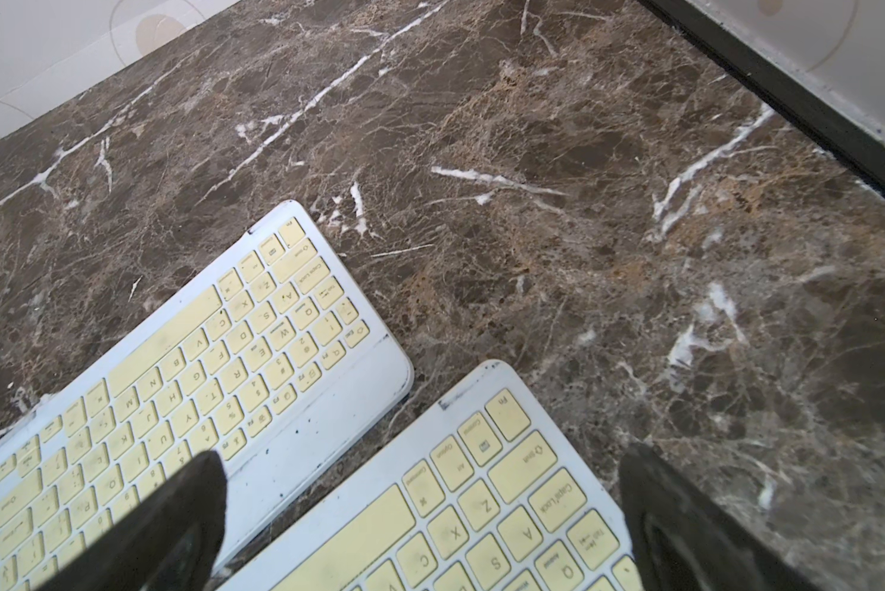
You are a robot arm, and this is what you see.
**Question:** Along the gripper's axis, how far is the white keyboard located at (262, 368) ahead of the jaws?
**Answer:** ~110 mm

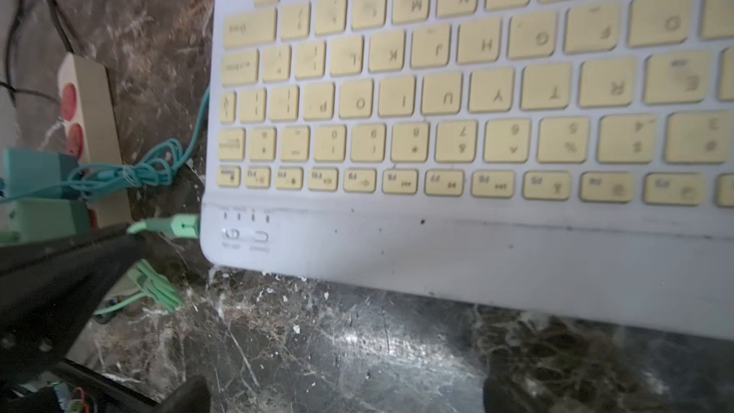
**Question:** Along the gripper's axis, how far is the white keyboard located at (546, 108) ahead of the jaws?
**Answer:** ~39 mm

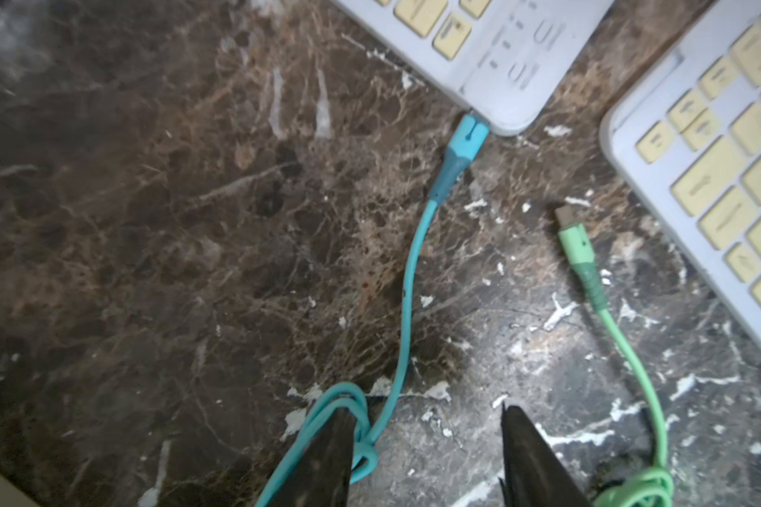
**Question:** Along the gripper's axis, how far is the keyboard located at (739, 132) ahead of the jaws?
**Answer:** ~64 mm

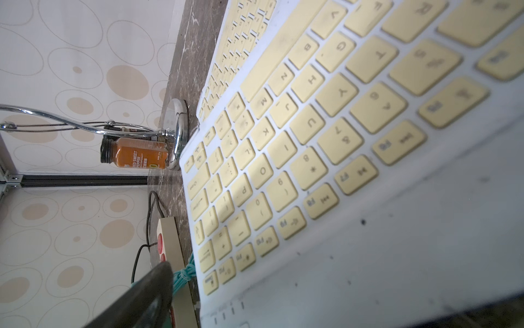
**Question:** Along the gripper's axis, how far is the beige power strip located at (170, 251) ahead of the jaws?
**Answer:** ~174 mm

